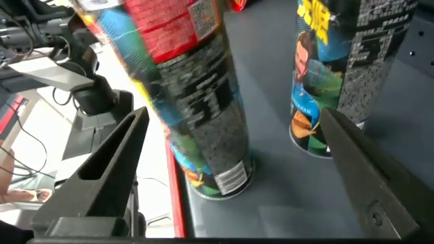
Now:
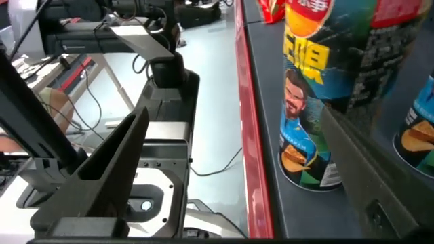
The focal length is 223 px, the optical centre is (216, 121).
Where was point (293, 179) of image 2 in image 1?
[200, 192]
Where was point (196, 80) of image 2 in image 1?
[130, 98]
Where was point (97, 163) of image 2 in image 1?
on the gripper
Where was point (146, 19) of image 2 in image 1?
[51, 49]
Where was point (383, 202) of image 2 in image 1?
on the gripper
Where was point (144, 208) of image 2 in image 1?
out of view
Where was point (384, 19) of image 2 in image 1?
[164, 52]
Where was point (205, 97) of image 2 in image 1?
hidden
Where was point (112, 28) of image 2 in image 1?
[11, 66]
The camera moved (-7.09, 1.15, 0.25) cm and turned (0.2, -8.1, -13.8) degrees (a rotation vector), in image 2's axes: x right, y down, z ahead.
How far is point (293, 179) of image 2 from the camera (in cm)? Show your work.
Same point in image 1: (200, 192)
Lens distortion: small
Corrected for the turn = (200, 192) rotated by (-0.2, 8.1, 13.8) degrees = (215, 190)
Shift in x = 215 - 293 = -78 px
Pixels from centre = 215 - 216 = -1 px
Depth = (focal length × move right - pixels from centre × move ahead) / shift = (223 × (-7.09) - (-1) × 0.25) / (-78) = (-1581.07 - (-0.25)) / (-78) = -1580.82 / (-78) = 20.3 cm
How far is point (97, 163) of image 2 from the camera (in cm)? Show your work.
Same point in image 1: it moves with the camera, so can't triangulate
Estimated depth ≈ 8.7 cm
